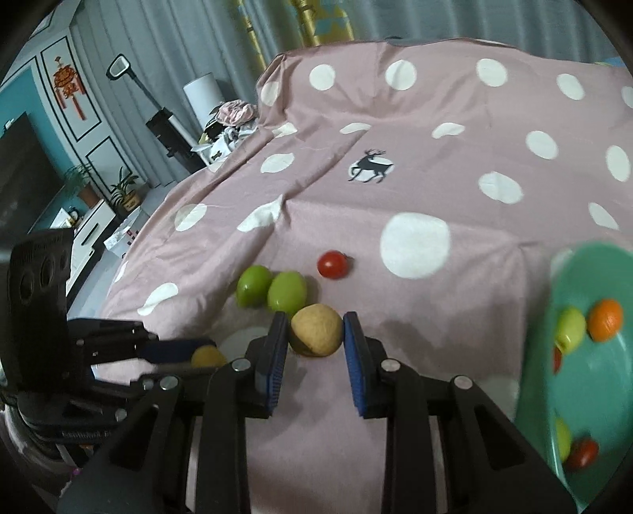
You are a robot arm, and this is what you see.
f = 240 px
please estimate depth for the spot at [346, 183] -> about 34 centimetres
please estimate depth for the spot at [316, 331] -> about 11 centimetres
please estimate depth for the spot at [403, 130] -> about 42 centimetres
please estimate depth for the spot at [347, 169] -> about 36 centimetres
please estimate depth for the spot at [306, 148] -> about 45 centimetres
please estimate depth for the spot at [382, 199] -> about 29 centimetres
